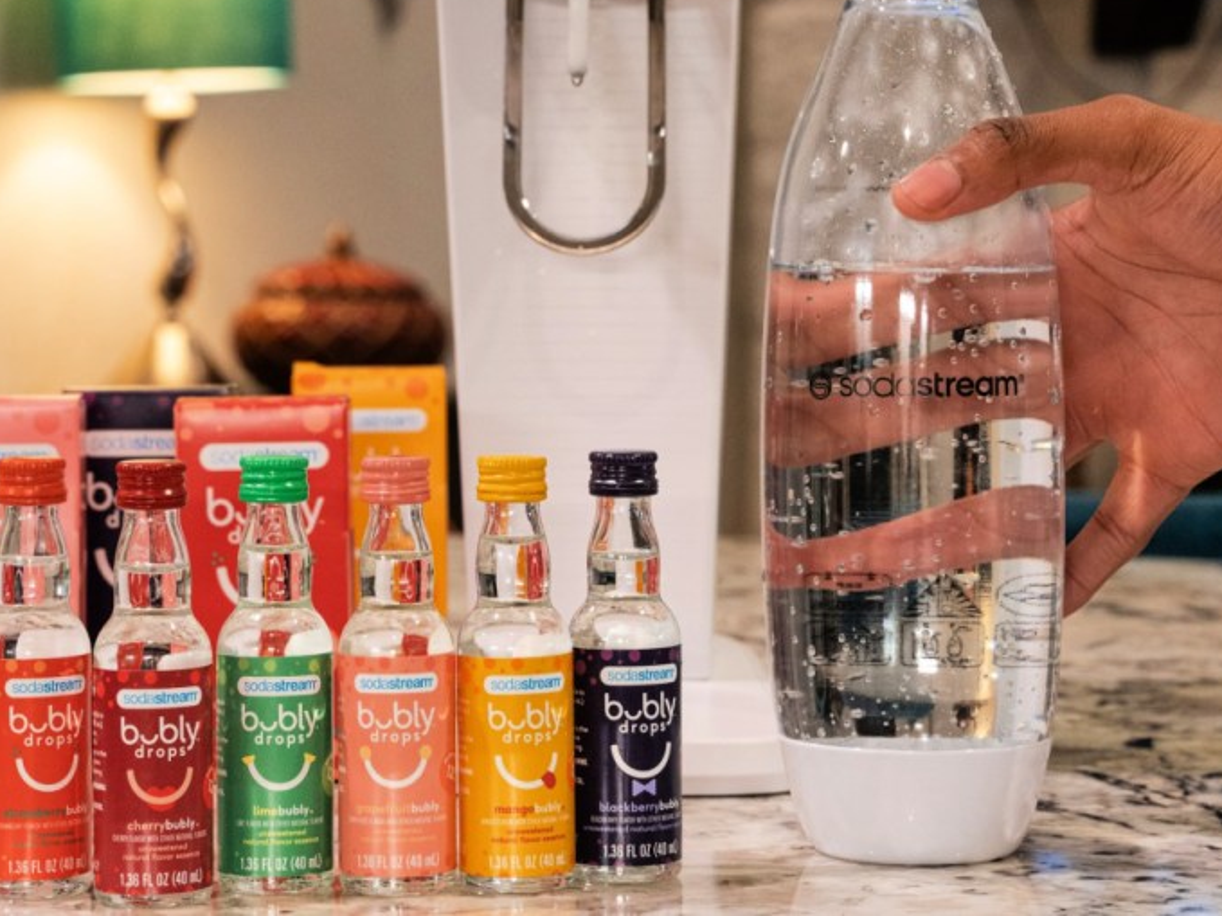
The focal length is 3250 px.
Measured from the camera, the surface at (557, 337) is 106.6 centimetres away.
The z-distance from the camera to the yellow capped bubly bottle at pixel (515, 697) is 85.8 centimetres.
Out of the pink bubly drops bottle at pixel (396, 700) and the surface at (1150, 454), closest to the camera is the pink bubly drops bottle at pixel (396, 700).
